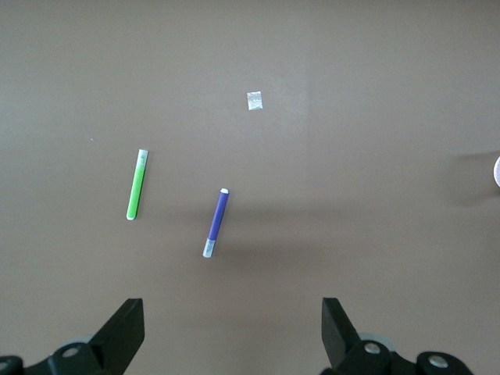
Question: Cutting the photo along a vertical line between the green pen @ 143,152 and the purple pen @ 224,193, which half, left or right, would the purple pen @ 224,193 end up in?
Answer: Right.

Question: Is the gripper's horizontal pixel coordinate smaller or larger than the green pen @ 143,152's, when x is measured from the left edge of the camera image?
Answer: Larger.

